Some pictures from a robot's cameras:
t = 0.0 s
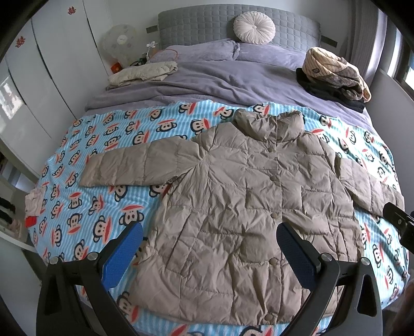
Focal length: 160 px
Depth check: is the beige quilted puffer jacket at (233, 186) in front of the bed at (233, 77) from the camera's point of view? yes
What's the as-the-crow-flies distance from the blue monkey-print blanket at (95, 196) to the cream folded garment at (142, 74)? 743 millimeters
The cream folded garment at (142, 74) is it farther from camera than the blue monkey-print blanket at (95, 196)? yes
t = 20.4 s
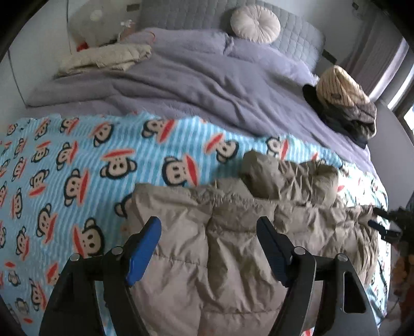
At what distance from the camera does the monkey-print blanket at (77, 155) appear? 271 millimeters
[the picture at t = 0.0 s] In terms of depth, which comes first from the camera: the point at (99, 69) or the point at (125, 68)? the point at (99, 69)
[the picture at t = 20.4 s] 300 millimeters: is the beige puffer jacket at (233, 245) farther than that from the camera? no
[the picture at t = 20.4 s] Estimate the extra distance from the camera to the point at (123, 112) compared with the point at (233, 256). 156 millimeters
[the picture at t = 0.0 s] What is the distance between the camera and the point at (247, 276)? 266 millimeters
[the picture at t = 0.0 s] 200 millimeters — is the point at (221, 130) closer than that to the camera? no
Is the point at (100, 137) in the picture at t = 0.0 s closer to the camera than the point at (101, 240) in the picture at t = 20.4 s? no
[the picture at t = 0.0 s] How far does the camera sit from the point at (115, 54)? 1287 millimeters
